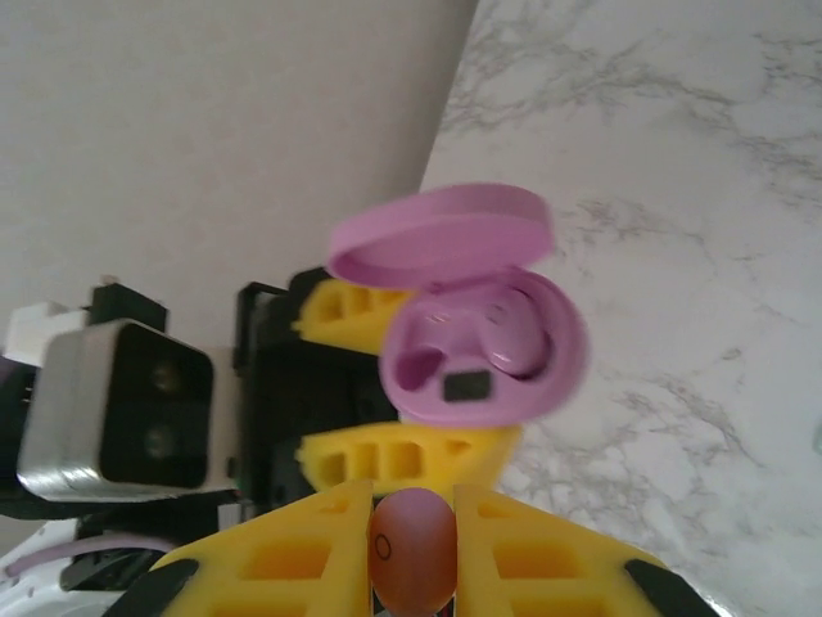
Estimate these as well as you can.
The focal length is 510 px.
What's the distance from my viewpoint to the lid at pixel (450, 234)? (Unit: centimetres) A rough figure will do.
12
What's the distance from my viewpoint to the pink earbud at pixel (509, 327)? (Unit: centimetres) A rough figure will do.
12
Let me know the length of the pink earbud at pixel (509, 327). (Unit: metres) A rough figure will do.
0.02
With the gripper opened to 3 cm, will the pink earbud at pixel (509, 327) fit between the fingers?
Yes
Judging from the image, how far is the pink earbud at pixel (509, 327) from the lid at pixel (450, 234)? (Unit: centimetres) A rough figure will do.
3
